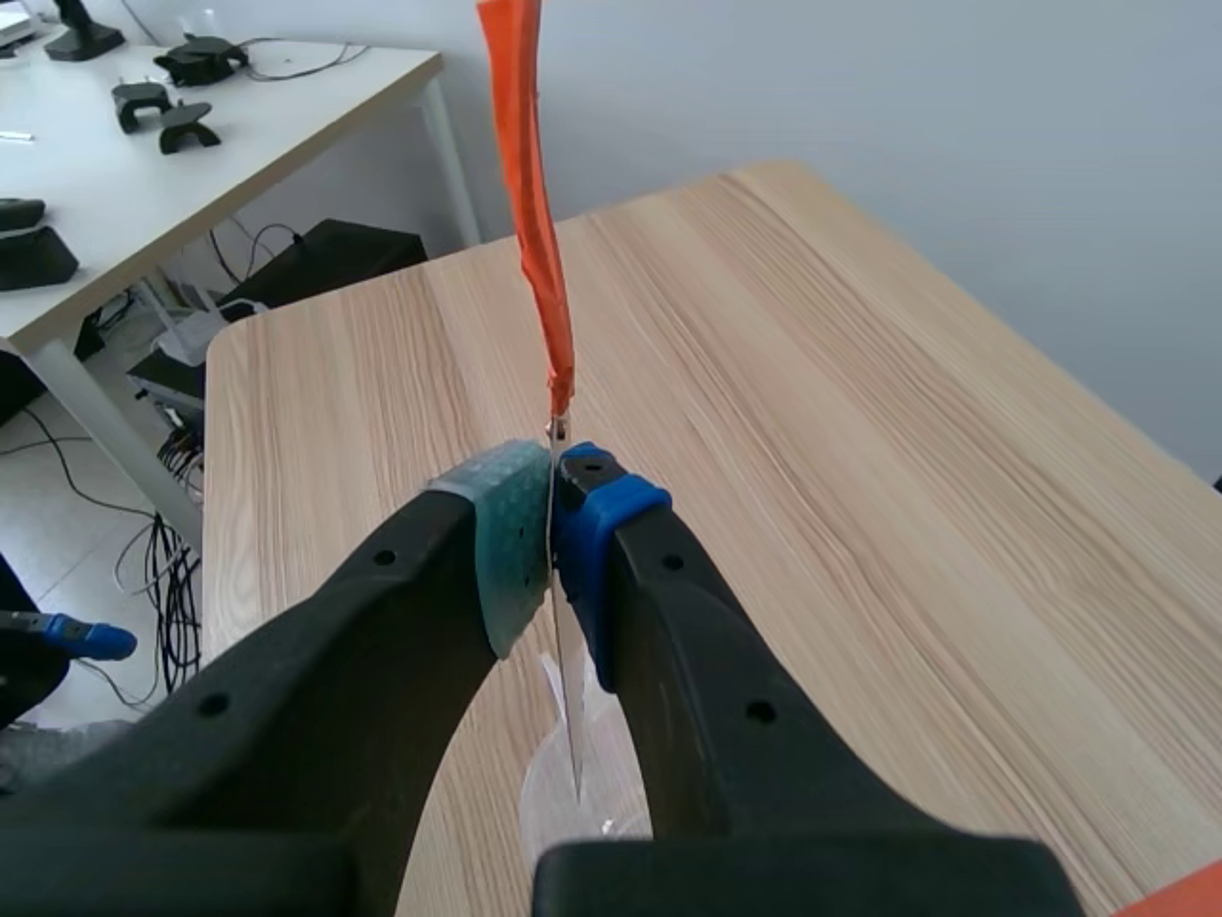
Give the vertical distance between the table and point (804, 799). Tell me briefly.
It's 0.323 m up.

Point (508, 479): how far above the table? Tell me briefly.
It's 0.303 m up.

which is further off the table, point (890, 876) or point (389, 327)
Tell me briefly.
Point (890, 876) is higher.

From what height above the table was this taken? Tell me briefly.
The camera is at 0.385 m.

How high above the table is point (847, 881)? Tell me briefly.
Its height is 0.334 m.

